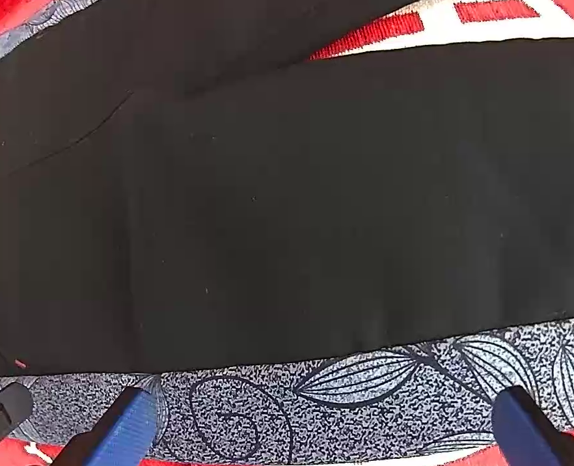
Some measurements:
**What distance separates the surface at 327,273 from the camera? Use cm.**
18.6 cm

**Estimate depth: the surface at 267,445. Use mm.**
189 mm

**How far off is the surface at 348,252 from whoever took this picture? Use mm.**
184 mm

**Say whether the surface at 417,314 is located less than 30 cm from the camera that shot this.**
yes

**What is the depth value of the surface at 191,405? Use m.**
0.200 m

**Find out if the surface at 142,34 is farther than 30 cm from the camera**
no

